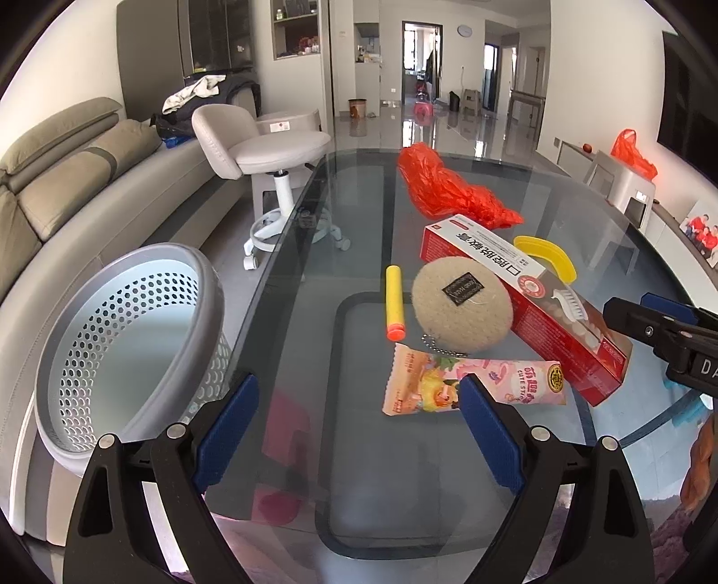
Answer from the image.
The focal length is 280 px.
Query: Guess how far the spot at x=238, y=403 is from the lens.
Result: About 8.7 cm.
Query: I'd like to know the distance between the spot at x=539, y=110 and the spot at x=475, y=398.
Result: About 457.1 cm.
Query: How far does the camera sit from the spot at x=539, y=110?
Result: About 261.6 cm.
